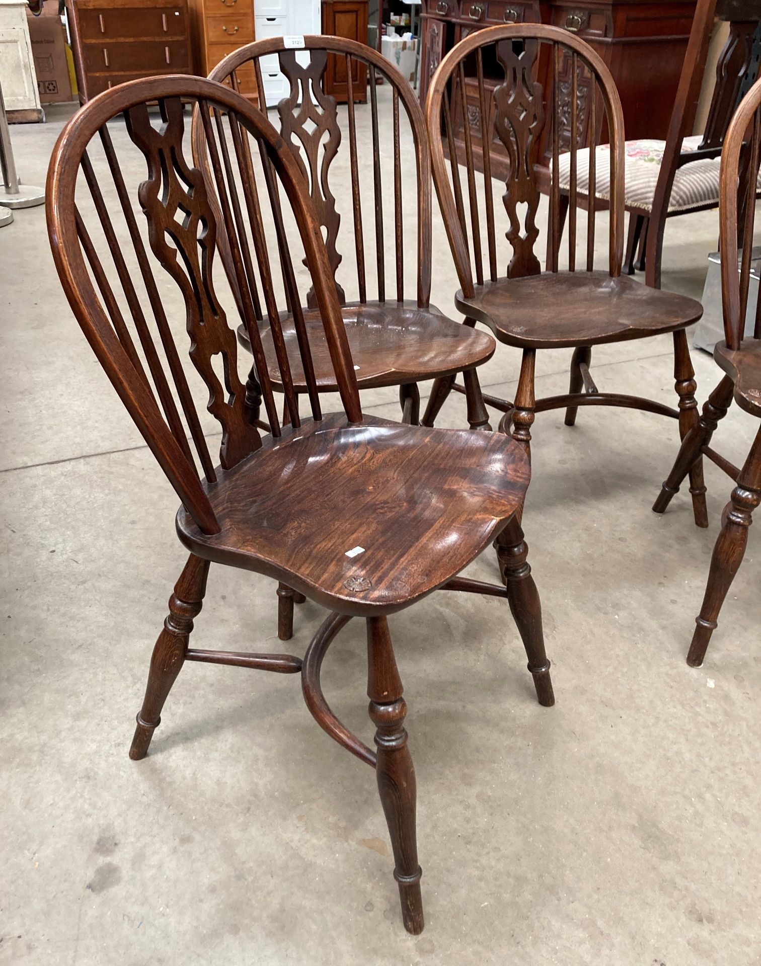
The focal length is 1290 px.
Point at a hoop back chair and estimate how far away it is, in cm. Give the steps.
Pixel: (285, 475)
Edge pixels: (105, 93), (418, 928)
Size in pixels = √((418 - 105)² + (928 - 93)²) = 892 px
Actual size ≈ 97.0 cm
Distance from the camera = focal length × actual size / size in pixels = 1290 × 97.0 / 892 = 140.3 cm
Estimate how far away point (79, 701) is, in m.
1.665
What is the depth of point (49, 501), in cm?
209.3
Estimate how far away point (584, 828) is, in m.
1.498
